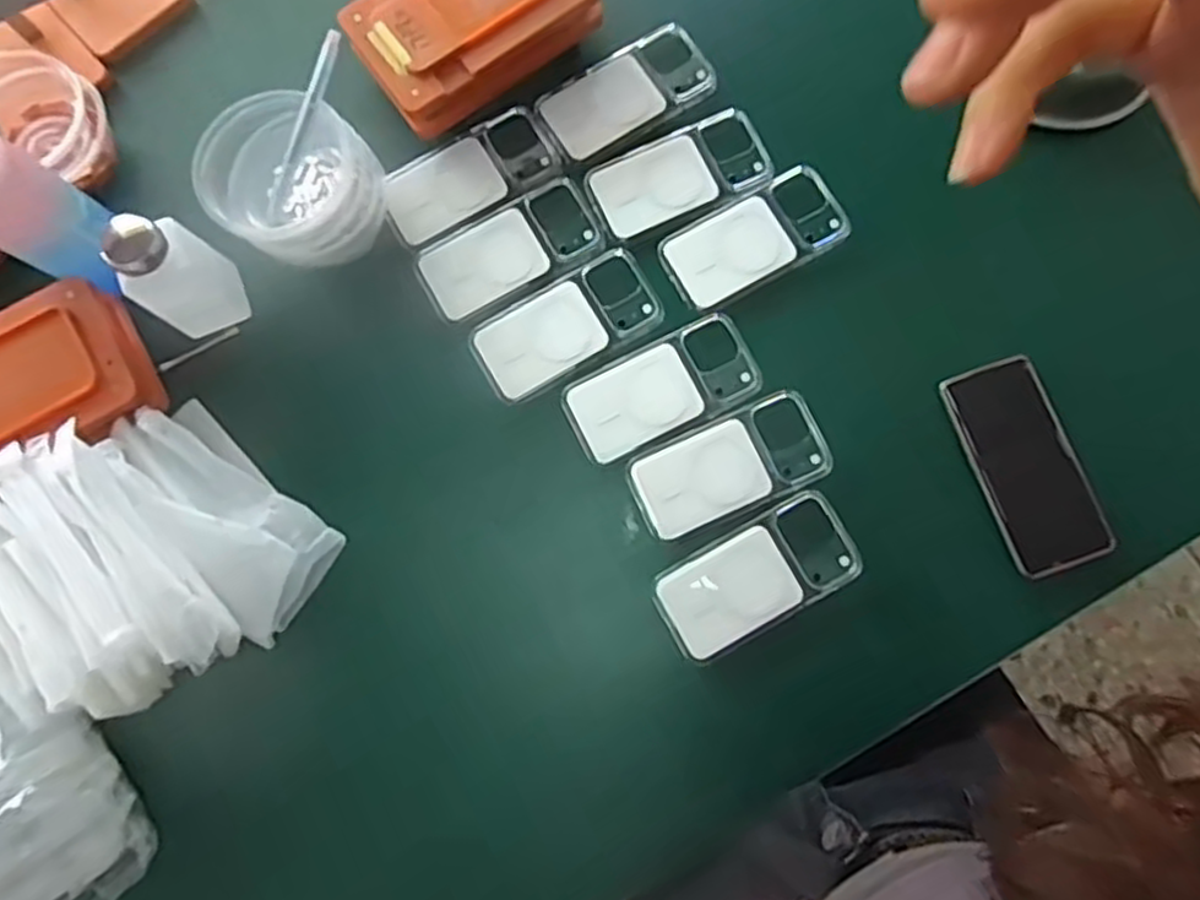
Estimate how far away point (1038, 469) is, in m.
0.64
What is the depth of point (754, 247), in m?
0.68
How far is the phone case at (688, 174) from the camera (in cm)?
70.1
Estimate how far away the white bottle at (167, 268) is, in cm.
63.9
